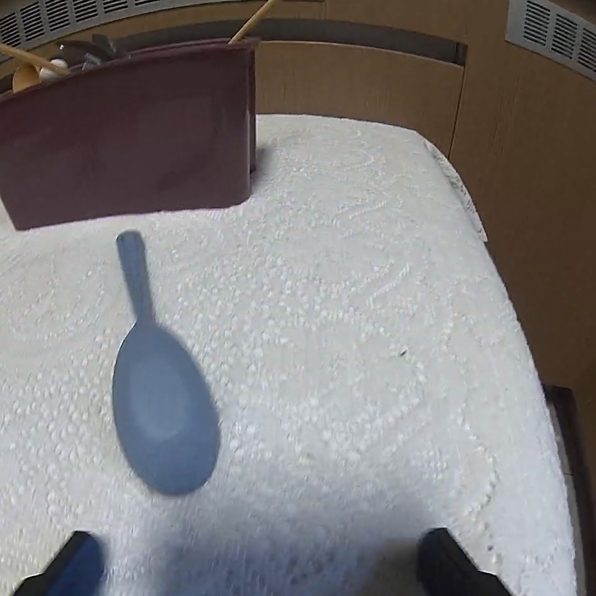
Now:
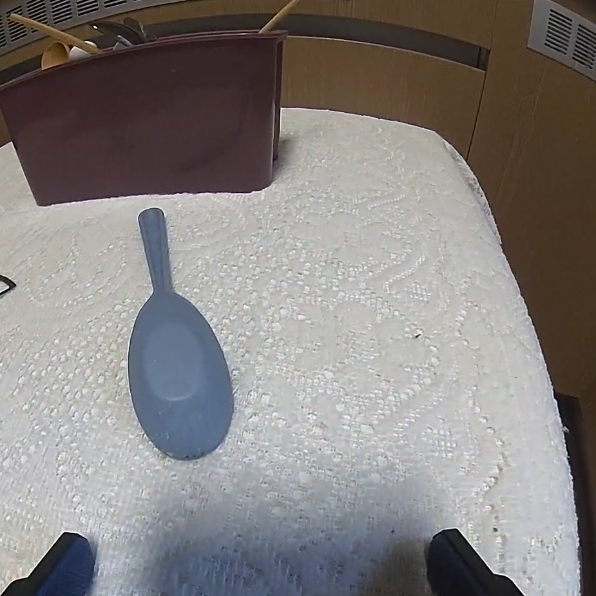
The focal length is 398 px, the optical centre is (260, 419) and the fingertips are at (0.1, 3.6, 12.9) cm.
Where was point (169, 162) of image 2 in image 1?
[144, 179]
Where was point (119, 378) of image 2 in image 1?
[103, 414]
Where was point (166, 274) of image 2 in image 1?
[146, 302]
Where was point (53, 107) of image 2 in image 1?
[25, 131]
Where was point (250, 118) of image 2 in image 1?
[224, 131]
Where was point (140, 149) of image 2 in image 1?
[115, 169]
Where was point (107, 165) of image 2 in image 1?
[83, 187]
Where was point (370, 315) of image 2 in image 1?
[354, 334]
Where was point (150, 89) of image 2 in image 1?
[120, 107]
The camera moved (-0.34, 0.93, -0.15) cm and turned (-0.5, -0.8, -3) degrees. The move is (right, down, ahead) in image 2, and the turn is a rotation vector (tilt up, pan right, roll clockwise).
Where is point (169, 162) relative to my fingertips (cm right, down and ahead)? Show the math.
Same point in image 1: (144, 179)
Lens distortion: too large to triangulate
Depth ≈ 20.2 cm
Right of the camera ≈ -5.6 cm
Down from the camera ≈ -15.8 cm
Offset = (right, down, depth) − fingertips = (-5.6, -15.8, 20.2) − (0.1, 3.6, 12.9) = (-5.7, -19.4, 7.3) cm
Between the fingers? no
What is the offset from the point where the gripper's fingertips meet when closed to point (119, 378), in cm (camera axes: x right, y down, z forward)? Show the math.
Same point in image 1: (103, 414)
Lens distortion: small
With the camera's turn undone = (103, 414) rotated by (0.5, 0.8, 3) degrees = (110, 403)
Shift in y = 403 − 378 = 25 px
Pixels from centre = 403 − 419 = -16 px
Depth = (focal length × move down − pixels from centre × move ahead) ÷ shift = (398 × 0.93 − (-16) × (-0.15)) ÷ 25 = (370.14 − 2.4) ÷ 25 = 367.74 ÷ 25 = 14.7 cm
Right of the camera ≈ -5.5 cm
Down from the camera ≈ -1.6 cm
Offset = (right, down, depth) − fingertips = (-5.5, -1.6, 14.7) − (0.1, 3.6, 12.9) = (-5.6, -5.2, 1.8) cm
Between the fingers? no
